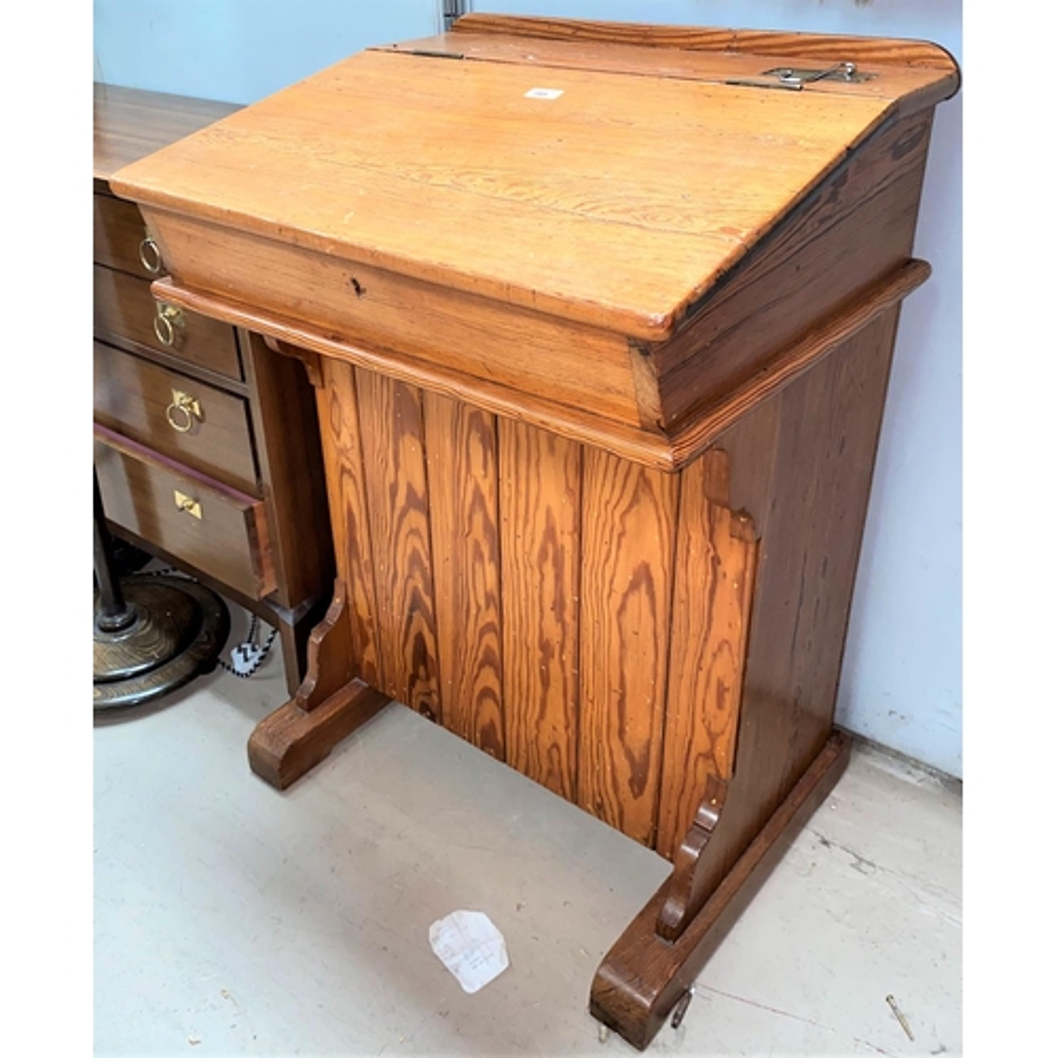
is the crumpled paper on floor at pixel (470, 949) thinner than 0.2 metres across yes
What's the overall length of the sloped desk lid at pixel (532, 163)? In m, please. I'd put the sloped desk lid at pixel (532, 163) at 0.74 metres.
Camera-to-wooden foot at pixel (680, 961) range? In m, please. Depth: 1.63 metres.
